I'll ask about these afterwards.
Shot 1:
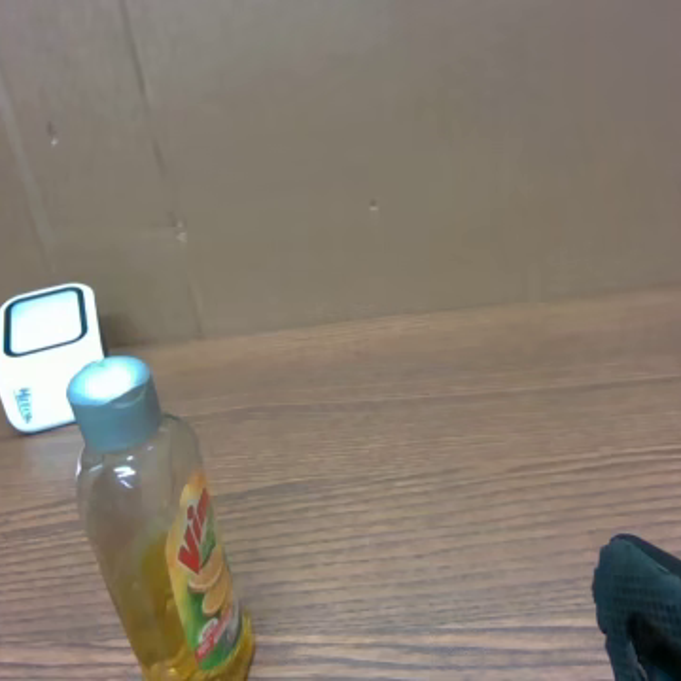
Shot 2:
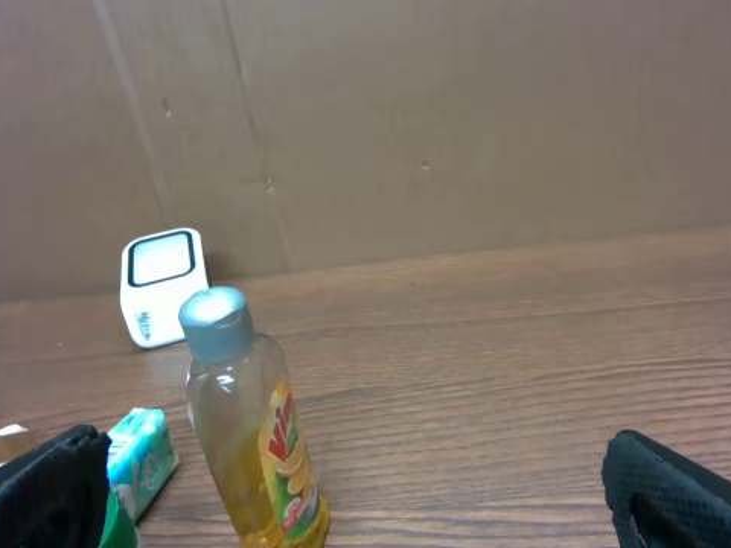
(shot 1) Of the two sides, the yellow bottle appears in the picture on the left.
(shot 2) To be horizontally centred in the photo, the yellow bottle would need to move right.
